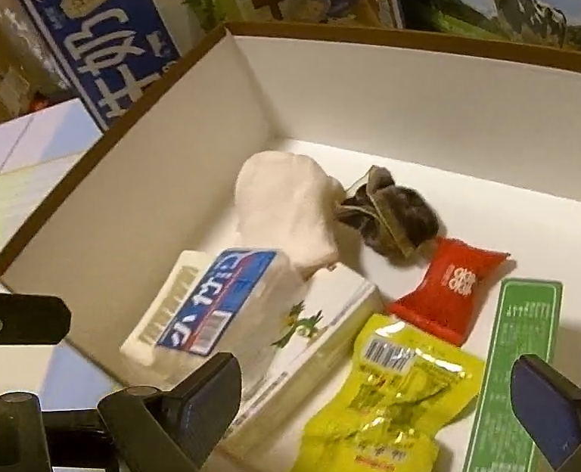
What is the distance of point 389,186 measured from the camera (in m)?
0.331

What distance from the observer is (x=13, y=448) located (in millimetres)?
76

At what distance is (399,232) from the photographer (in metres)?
0.325

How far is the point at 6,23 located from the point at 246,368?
1726mm

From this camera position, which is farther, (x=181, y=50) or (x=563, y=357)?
(x=181, y=50)

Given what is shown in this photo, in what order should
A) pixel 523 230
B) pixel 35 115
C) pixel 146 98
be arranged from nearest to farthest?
pixel 523 230
pixel 146 98
pixel 35 115

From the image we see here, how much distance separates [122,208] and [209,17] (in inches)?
6.44

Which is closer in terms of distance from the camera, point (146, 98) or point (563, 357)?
point (563, 357)

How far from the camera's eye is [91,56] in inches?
16.31

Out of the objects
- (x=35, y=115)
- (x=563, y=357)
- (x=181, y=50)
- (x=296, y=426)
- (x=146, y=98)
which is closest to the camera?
(x=563, y=357)

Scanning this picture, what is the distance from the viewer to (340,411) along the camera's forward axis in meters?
0.298

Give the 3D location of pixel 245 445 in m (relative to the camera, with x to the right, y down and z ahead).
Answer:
(-0.028, 0.117, 0.304)

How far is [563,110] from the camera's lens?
285 mm

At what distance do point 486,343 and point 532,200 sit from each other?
10.9cm

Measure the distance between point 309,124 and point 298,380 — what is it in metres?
0.214

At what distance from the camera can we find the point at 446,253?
0.319 meters

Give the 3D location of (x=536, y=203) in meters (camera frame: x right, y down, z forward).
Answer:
(0.160, -0.022, 0.346)

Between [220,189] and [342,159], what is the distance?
0.325 ft

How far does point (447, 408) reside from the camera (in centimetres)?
27.7

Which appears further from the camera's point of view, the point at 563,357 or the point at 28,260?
the point at 28,260

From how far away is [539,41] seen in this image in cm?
36.1

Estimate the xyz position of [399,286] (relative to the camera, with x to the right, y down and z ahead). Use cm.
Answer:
(6.7, 3.1, 34.5)

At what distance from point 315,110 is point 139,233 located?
159mm
